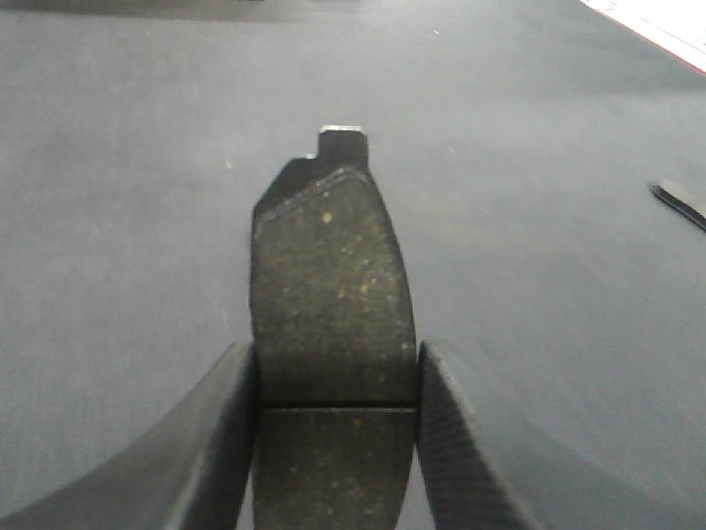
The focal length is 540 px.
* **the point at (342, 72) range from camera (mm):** 820
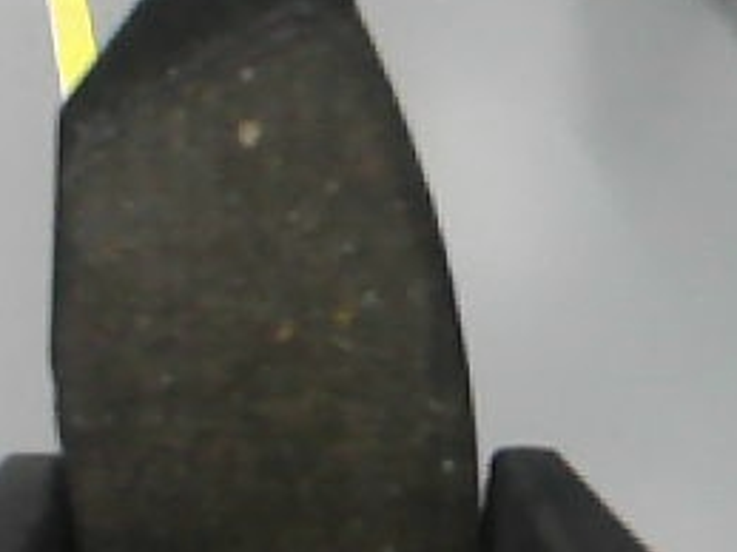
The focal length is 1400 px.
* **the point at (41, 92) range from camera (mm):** 1776
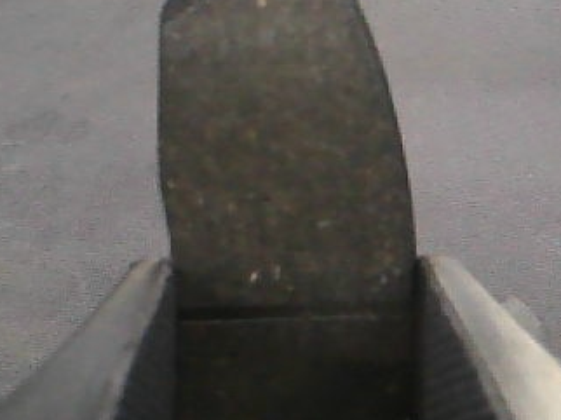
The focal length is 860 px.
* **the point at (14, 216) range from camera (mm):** 577
